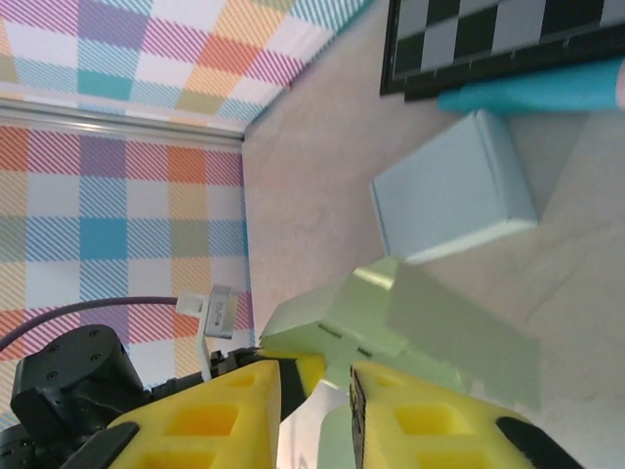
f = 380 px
Q: From this vantage point, how far off is point <134, 332>? A rough figure will do.
A: 787 millimeters
Q: distance from camera to point <293, 314>? A rough figure will do.
A: 278 millimeters
Q: From where the camera stands, is point <138, 73> or point <469, 358> closer?
A: point <469, 358>
Q: What's the depth of point <450, 38> in this frame? A rough figure will do.
A: 357 millimeters
Q: In this picture, how far from the camera is point <511, 144>? A rough figure will do.
A: 343 millimeters
Q: how far is it point <450, 38> to point <134, 332>
A rough figure will do.
A: 758 millimeters
Q: How far into the scene is point <447, 55>, counting from the camera? A rough figure will do.
A: 361 millimeters
